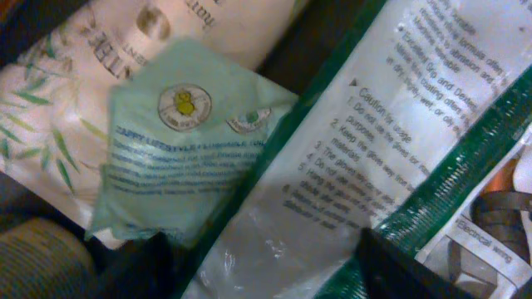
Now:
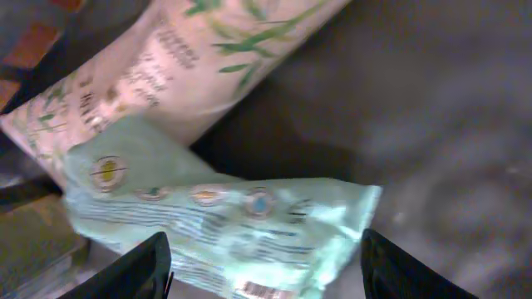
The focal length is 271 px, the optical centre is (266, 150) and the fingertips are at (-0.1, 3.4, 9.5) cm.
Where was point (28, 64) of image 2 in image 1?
out of view
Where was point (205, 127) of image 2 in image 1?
[265, 56]
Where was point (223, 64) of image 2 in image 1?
out of view
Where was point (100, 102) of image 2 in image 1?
[130, 33]
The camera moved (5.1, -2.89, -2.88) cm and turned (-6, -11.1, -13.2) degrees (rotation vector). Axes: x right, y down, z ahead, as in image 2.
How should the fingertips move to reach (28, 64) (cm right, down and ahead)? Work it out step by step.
Same point in image 1: out of view, so can't triangulate
Depth: about 12.4 cm
Right of the camera = (x - centre x) * depth / focal length = (28 - 266) * 12.4 / 271 = -10.9 cm
Down from the camera = (y - centre y) * depth / focal length = (64 - 150) * 12.4 / 271 = -3.9 cm
From the fingertips = (right, down, depth) - fingertips = (-10.9, -3.9, 12.4) - (-0.1, 3.4, 9.5) = (-10.8, -7.3, 2.9) cm
Is that point where the fingertips would close? no
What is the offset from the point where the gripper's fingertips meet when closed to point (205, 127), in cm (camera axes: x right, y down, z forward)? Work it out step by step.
Same point in image 1: (265, 56)
Lens distortion: small
With the camera's turn undone = (265, 56) rotated by (6, 11.1, 13.2) degrees = (346, 29)
Disparity in x = 346 - 205 = 141 px
Pixels from centre = 346 - 266 = 80 px
Depth = (focal length * move right - pixels from centre * move ahead) / disparity = (271 * 5.1 - 80 * (-2.88)) / 141 = (1382.1 - (-230.4)) / 141 = 1612.5 / 141 = 11.4 cm
Right of the camera = (x - centre x) * depth / focal length = (205 - 266) * 11.4 / 271 = -2.6 cm
Down from the camera = (y - centre y) * depth / focal length = (127 - 150) * 11.4 / 271 = -1.0 cm
From the fingertips = (right, down, depth) - fingertips = (-2.6, -1.0, 11.4) - (-0.1, 3.4, 9.5) = (-2.5, -4.4, 1.9) cm
Is that point where the fingertips would close? no
